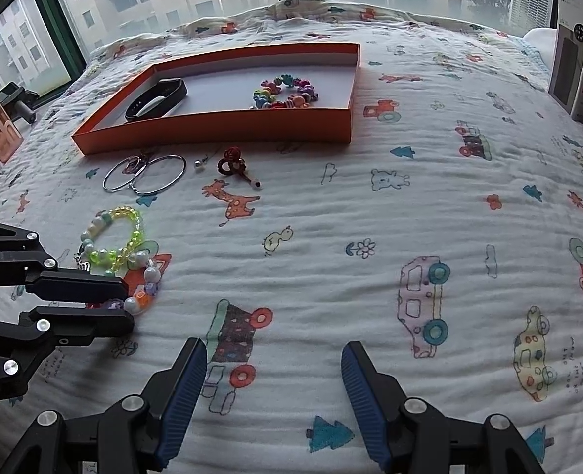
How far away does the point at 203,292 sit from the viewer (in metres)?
0.153

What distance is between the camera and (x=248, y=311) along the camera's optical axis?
0.144 meters

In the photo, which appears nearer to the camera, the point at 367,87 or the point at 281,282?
the point at 281,282

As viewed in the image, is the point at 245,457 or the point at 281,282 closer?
the point at 245,457

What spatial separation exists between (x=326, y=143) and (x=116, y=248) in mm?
171

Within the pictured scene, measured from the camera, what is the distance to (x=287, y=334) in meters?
0.134

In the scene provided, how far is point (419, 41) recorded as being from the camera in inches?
15.05

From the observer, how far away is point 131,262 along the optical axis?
0.560 ft

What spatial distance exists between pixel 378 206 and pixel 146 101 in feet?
1.043

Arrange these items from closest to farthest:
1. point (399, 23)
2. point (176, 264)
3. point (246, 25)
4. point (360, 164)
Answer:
point (176, 264), point (360, 164), point (399, 23), point (246, 25)

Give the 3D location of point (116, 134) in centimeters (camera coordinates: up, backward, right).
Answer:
(10.6, -25.5, -17.1)

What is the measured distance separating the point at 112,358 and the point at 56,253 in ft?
0.405

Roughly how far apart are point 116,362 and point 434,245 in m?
0.183

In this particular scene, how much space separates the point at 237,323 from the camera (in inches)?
5.52

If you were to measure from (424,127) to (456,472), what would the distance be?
24.2 cm

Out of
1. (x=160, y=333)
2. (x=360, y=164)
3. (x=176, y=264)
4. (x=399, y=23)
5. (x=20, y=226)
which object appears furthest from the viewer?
(x=399, y=23)

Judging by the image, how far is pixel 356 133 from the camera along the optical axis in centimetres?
23.2

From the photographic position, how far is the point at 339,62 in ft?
1.083

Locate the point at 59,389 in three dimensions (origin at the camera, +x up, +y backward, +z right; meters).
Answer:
(-0.084, -0.119, -0.132)

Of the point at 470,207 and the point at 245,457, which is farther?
the point at 470,207

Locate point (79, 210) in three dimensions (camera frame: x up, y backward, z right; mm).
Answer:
(28, -220, -185)

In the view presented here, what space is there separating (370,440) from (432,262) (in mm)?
102

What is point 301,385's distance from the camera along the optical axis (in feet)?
0.385
